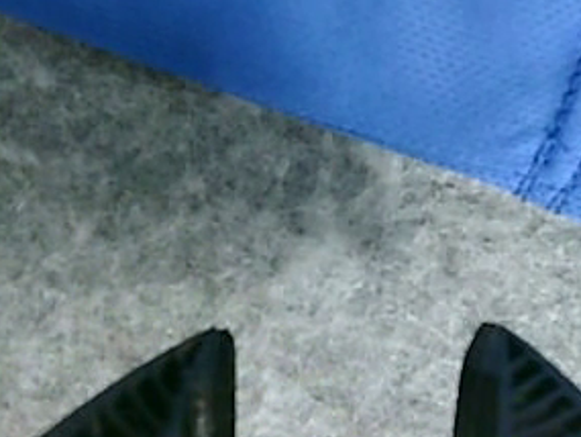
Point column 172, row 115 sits 6.0 in from the camera.
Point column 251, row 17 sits 5.6 in from the camera.
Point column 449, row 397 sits 6.1 in from the camera.
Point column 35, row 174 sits 6.0 in from the camera.
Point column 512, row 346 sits 4.7 in from the camera.
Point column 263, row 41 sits 5.6 in from the camera.
